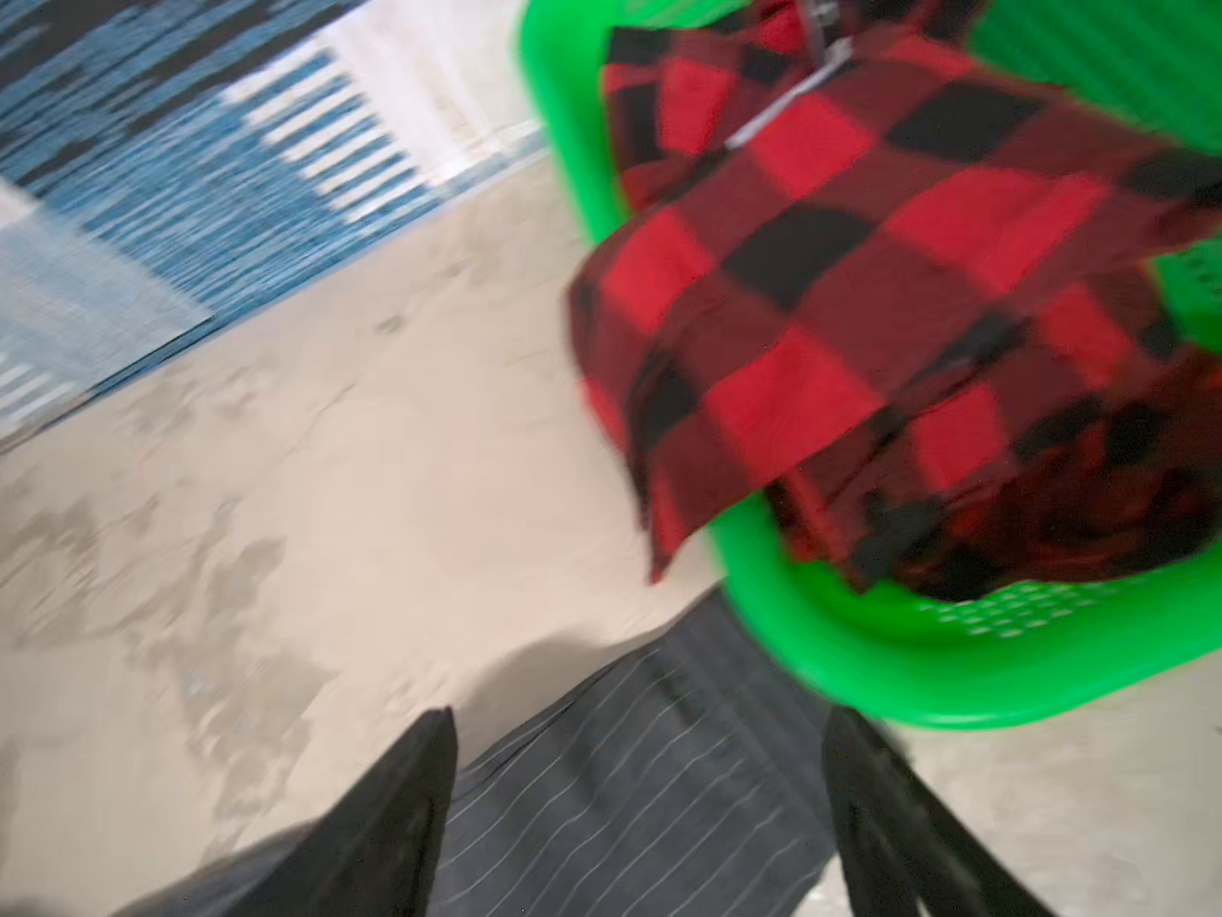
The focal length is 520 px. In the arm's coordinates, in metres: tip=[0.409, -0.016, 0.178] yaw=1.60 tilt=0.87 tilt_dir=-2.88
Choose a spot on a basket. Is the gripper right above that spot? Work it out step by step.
Basket: pixel (991, 651)
Going straight down, the gripper lands at: (725, 698)
Gap right in the image ≈ 0.085 m
Gap up in the image ≈ 0.017 m
Image right, in the arm's axes = (cos(yaw), sin(yaw)) = (cos(1.60), sin(1.60)) = (-0.029, 1.000)
Image up, in the arm's axes = (-sin(yaw), cos(yaw)) = (-1.000, -0.029)
Move = gap right × image right + gap up × image up = 0.085 × (-0.029, 1.000) + 0.017 × (-1.000, -0.029) = (-0.019, 0.085) m
Goal = tip + move = (0.409, -0.016) + (-0.019, 0.085) = (0.390, 0.069) m
Distance to move = √((-0.019)² + 0.085²) = 0.087 m
Lined up (within 0.02 m)? 0.087 ≥ 0.02, so no
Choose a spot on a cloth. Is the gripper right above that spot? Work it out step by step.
Cloth: pixel (874, 326)
Going straight down, the gripper lands at: (725, 698)
Gap right in the image ≈ 0.060 m
Gap up in the image ≈ 0.094 m
Image right, in the arm's axes = (cos(yaw), sin(yaw)) = (cos(1.60), sin(1.60)) = (-0.029, 1.000)
Image up, in the arm's axes = (-sin(yaw), cos(yaw)) = (-1.000, -0.029)
Move = gap right × image right + gap up × image up = 0.060 × (-0.029, 1.000) + 0.094 × (-1.000, -0.029) = (-0.096, 0.057) m
Goal = tip + move = (0.409, -0.016) + (-0.096, 0.057) = (0.313, 0.041) m
Distance to move = √((-0.096)² + 0.057²) = 0.112 m
Lined up (within 0.02 m)? 0.112 ≥ 0.02, so no
